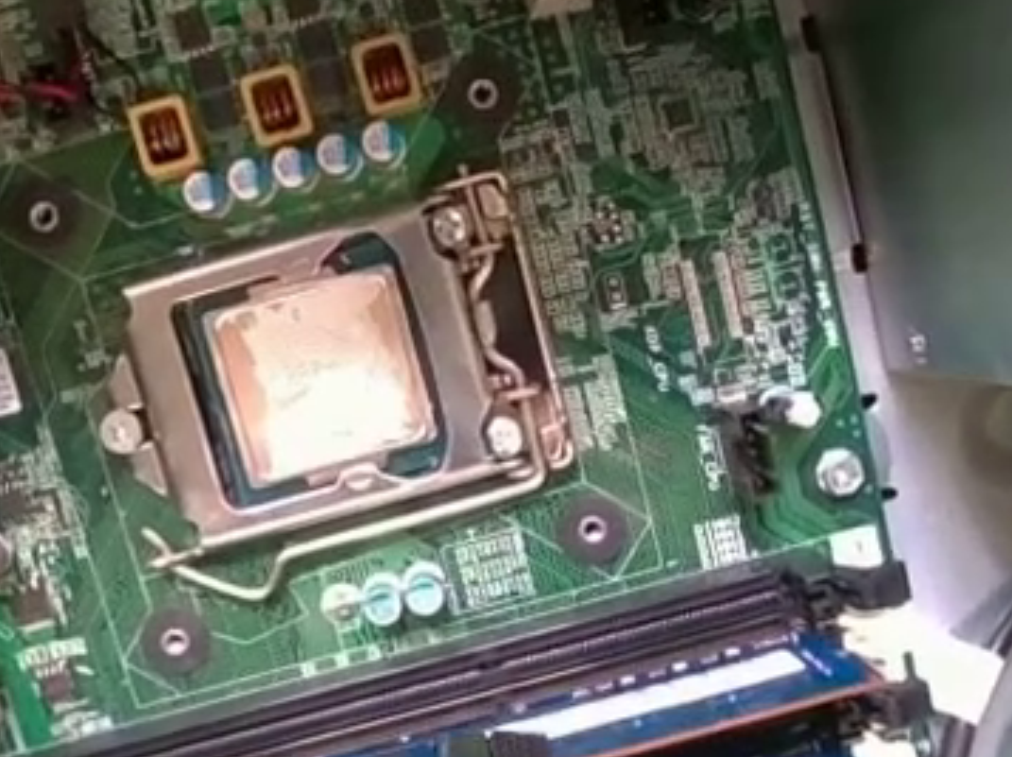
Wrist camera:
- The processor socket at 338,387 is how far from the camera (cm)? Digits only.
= 18.5
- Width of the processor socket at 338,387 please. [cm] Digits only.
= 5.1
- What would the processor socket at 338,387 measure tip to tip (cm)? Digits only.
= 7.2
